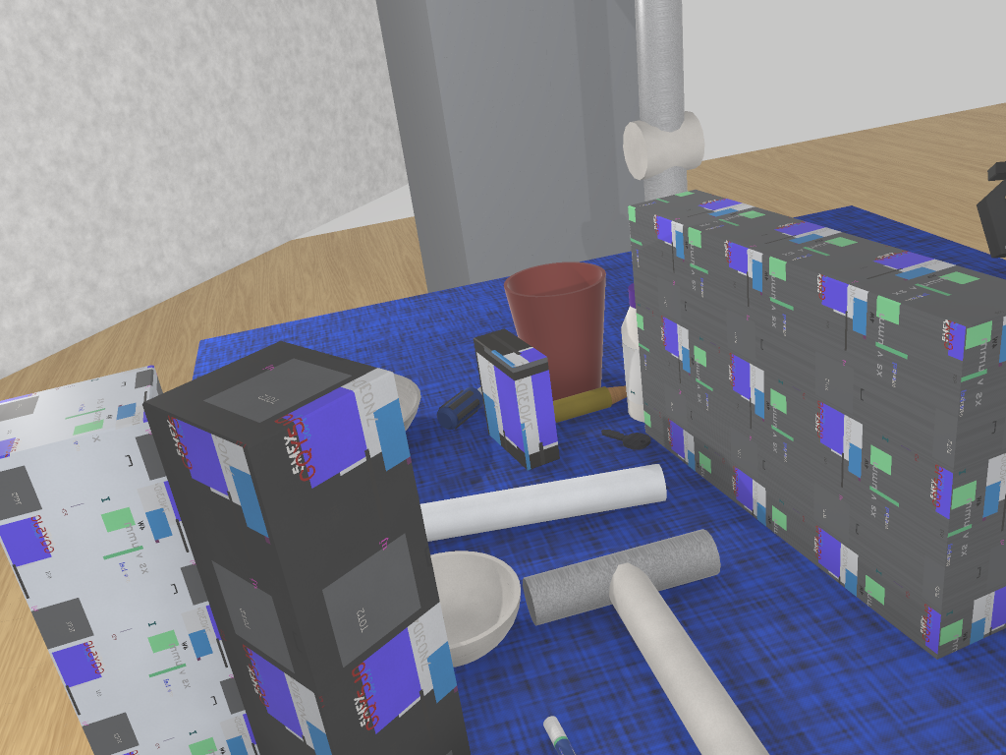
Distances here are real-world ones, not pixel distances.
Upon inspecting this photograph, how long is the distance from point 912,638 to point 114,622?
38.2cm

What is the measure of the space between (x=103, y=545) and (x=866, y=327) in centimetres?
35.3

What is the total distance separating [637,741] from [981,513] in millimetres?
192

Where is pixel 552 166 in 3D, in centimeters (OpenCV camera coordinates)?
(9.4, -39.9, 170.7)

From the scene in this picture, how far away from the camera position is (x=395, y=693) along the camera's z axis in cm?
38.1

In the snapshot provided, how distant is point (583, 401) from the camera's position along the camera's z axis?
71.9 cm

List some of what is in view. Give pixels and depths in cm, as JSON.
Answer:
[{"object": "cup", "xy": [562, 320], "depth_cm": 71.1}, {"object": "hammer", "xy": [654, 627], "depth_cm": 45.6}]

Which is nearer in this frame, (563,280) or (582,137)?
(563,280)

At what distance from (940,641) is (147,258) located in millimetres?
4162

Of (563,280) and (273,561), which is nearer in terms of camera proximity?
(273,561)

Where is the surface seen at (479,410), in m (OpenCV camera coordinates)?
(-0.020, 0.028, 0.762)

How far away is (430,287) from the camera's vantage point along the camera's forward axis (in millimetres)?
2468

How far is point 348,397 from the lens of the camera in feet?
1.087

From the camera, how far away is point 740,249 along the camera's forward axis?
1.655ft

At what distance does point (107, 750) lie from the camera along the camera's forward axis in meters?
0.407

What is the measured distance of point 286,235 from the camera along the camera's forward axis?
16.082 feet

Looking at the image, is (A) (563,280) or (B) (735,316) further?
(A) (563,280)

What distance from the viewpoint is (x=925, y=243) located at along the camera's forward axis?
986 mm
